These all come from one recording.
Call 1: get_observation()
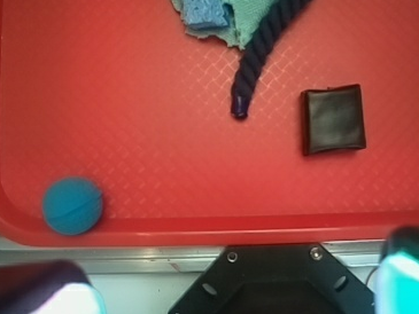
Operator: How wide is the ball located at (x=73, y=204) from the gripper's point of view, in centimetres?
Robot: 3.7
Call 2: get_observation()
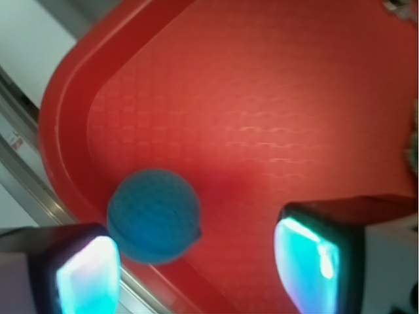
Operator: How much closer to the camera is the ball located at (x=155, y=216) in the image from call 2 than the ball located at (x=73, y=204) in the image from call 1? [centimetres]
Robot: 16.3
